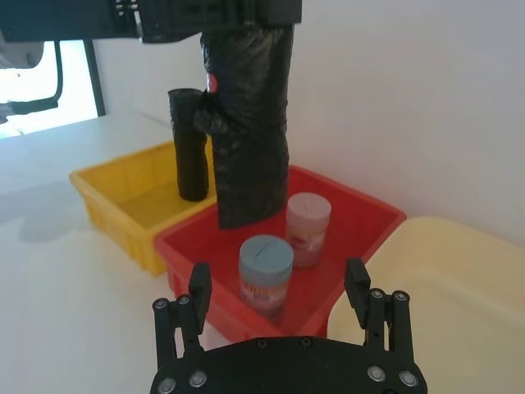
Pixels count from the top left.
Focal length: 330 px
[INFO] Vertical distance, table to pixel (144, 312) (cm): 0.0
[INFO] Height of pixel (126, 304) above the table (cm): 0.0
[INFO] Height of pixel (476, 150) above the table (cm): 14.6
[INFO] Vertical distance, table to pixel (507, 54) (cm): 24.7
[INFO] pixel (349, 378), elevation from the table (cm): 20.3
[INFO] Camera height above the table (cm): 28.9
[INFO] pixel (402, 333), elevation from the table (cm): 19.1
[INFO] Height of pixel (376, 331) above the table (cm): 18.9
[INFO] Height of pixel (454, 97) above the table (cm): 19.7
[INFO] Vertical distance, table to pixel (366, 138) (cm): 11.8
